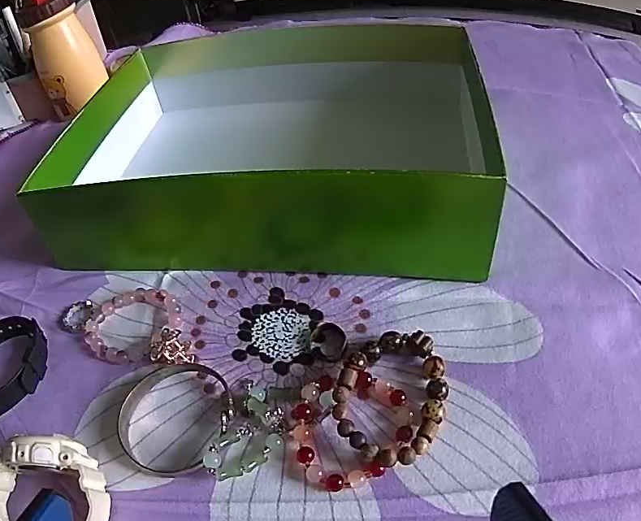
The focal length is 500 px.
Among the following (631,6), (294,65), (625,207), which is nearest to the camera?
(625,207)

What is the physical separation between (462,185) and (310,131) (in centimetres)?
19.2

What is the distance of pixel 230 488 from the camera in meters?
0.205

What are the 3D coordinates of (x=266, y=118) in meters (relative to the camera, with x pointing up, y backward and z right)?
(0.122, -0.413, -0.044)

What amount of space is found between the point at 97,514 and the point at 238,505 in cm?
6.6

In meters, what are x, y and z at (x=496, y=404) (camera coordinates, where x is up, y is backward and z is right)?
(-0.066, -0.221, 0.085)

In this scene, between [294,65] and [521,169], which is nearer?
[521,169]

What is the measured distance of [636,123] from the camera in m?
0.382

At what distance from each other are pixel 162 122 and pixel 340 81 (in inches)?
6.50

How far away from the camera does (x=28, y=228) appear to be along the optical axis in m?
0.356

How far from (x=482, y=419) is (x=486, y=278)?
8.3 cm

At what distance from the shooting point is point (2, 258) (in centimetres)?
33.6

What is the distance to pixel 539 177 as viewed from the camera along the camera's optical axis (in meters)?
0.332

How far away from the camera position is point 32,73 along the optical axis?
0.458 metres

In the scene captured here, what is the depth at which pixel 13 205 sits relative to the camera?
0.387 meters

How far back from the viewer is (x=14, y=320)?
270 millimetres

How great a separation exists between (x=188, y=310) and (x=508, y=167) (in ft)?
0.791

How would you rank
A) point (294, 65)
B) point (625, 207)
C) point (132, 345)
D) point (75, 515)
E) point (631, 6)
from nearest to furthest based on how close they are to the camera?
1. point (75, 515)
2. point (132, 345)
3. point (625, 207)
4. point (294, 65)
5. point (631, 6)

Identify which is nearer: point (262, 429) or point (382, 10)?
point (262, 429)

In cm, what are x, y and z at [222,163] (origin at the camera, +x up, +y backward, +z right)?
(7.5, -37.2, -7.3)

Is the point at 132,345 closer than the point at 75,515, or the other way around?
the point at 75,515

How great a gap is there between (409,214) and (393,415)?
3.81 inches

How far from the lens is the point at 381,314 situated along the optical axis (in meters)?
0.264
